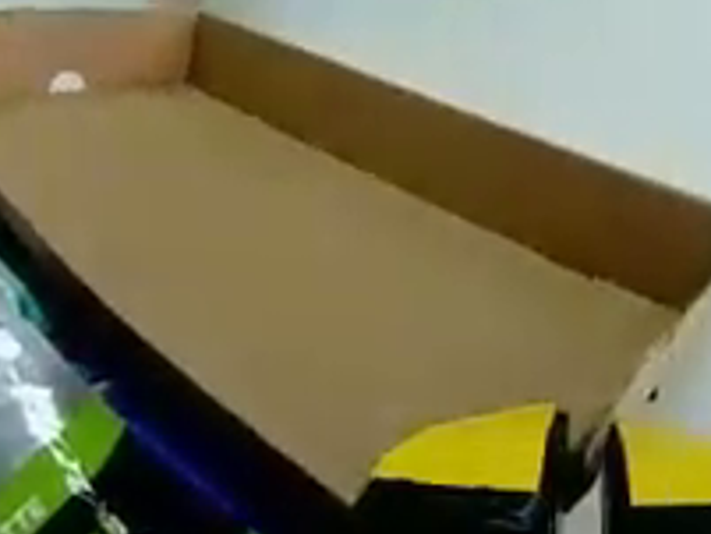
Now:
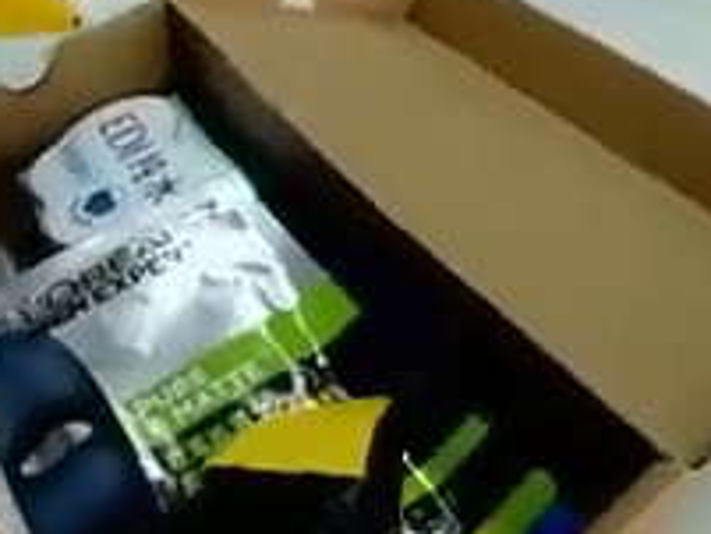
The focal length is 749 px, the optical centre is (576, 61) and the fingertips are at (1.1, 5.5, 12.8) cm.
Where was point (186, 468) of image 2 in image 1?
out of view
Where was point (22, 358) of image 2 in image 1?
out of view
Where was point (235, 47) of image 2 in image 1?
out of view
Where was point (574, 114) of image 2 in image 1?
[364, 160]
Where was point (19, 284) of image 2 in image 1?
out of view
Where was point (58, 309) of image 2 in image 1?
out of view
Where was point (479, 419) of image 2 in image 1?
out of view
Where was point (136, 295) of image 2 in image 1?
out of view
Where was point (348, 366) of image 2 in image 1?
[121, 492]
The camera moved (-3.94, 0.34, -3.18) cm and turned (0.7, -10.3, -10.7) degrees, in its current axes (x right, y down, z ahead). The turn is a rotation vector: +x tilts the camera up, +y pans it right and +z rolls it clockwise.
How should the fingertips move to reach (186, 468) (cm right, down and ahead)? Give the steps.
In image 1: out of view, so can't triangulate
Depth ≈ 14.6 cm
Right of the camera ≈ -9.6 cm
Down from the camera ≈ 10.0 cm
From the fingertips = (right, down, depth) - fingertips = (-9.6, 10.0, 14.6) - (1.1, 5.5, 12.8) = (-10.7, 4.5, 1.8) cm
Between the fingers? no
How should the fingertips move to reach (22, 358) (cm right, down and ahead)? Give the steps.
In image 1: out of view, so can't triangulate
Depth ≈ 15.7 cm
Right of the camera ≈ -15.7 cm
Down from the camera ≈ 8.4 cm
From the fingertips = (right, down, depth) - fingertips = (-15.7, 8.4, 15.7) - (1.1, 5.5, 12.8) = (-16.8, 2.9, 2.9) cm
Between the fingers? no
